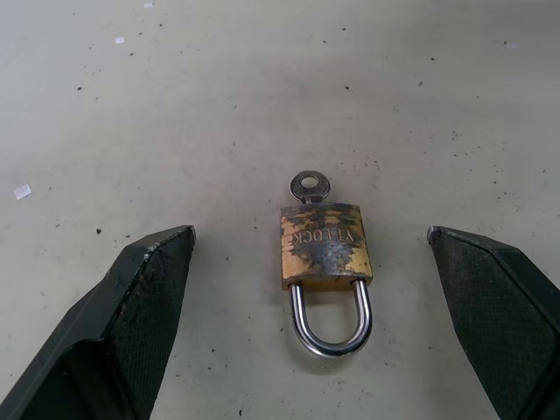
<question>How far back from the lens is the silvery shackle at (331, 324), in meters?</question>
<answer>0.089 metres</answer>
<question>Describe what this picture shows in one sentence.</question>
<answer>A worn padlock with a key in it lies on a pale, speckled surface between the two dark fingers of a gripper.</answer>
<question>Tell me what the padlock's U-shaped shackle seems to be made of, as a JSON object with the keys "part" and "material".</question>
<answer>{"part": "shackle", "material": "metal"}</answer>
